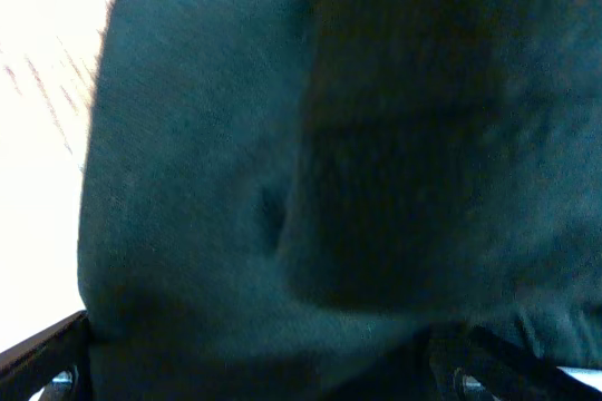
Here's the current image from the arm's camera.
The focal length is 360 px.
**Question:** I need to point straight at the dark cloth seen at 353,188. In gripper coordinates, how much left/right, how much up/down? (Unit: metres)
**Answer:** 0.024 to the right / 0.032 up

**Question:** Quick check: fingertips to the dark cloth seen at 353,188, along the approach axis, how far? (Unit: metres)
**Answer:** 0.020

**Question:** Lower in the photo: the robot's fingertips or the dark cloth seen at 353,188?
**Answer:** the robot's fingertips

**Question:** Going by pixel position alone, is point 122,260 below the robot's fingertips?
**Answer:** no

